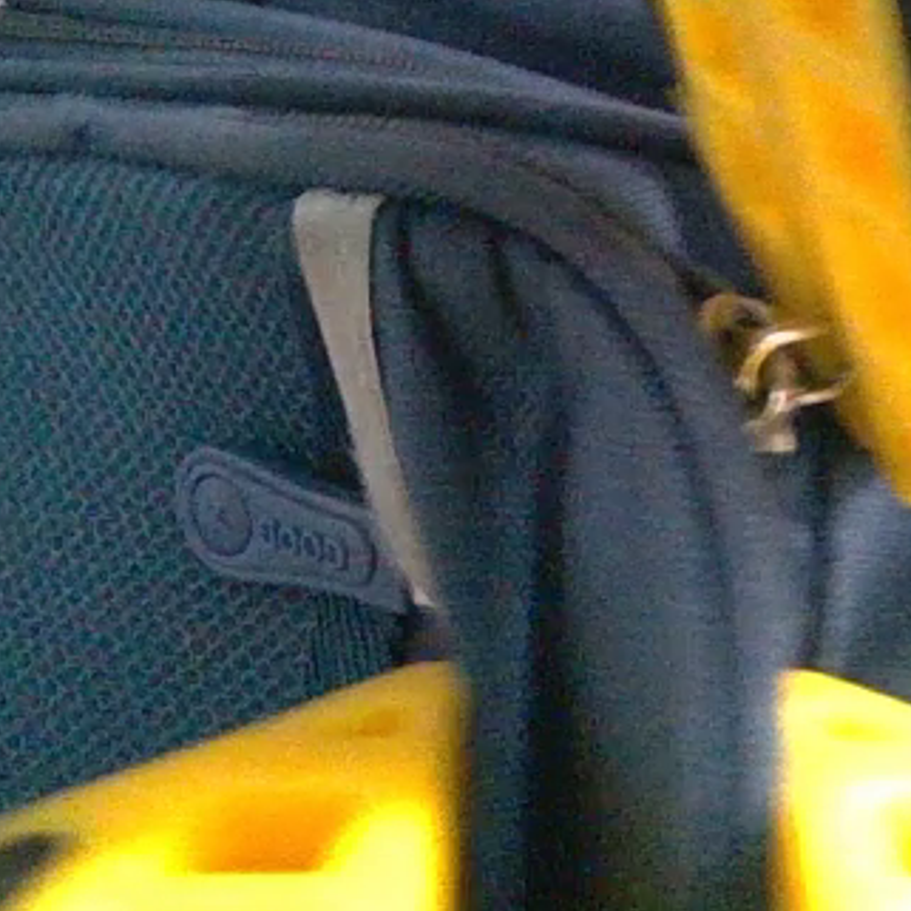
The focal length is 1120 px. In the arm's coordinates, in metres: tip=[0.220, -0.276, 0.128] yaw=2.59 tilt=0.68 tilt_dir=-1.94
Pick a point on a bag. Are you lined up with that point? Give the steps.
Bag: at (211, 344)
Spot straight below the gripper: (609, 726)
Error right in the picture ~ -0.042 m
Error up in the picture ~ 0.034 m
Picture right, in the arm's axes = (cos(yaw), sin(yaw)) = (cos(2.59), sin(2.59)) = (-0.852, 0.524)
Picture up, in the arm's axes = (-sin(yaw), cos(yaw)) = (-0.524, -0.852)
Move = error right * picture right + error up * picture up = -0.042 * (-0.852, 0.524) + 0.034 * (-0.524, -0.852) = (0.018, -0.051) m
Target = tip + move = (0.220, -0.276) + (0.018, -0.051) = (0.238, -0.327) m
Distance to move = sqrt(0.018**2 + (-0.051)**2) = 0.054 m
Lined up (within 0.02 m)? 0.054 >= 0.02, so no
